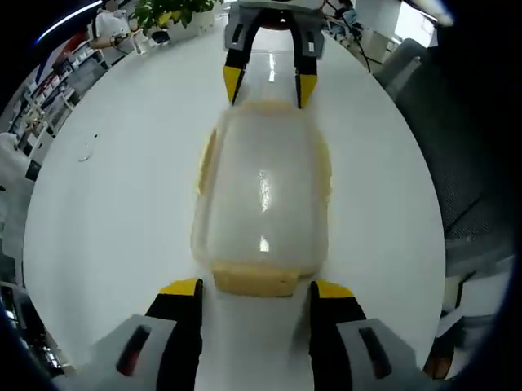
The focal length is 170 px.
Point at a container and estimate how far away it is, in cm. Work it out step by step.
Pixel: (259, 228)
Endpoints: (199, 195), (327, 201)
Size in pixels = √((327 − 199)² + (201 − 195)²) = 128 px
Real size ≈ 11.5 cm
Distance from the camera = focal length × real size ÷ size in pixels = 170 × 11.5 ÷ 128 = 15.3 cm
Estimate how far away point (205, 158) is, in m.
0.159
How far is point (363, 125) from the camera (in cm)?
18.3
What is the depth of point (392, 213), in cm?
14.0
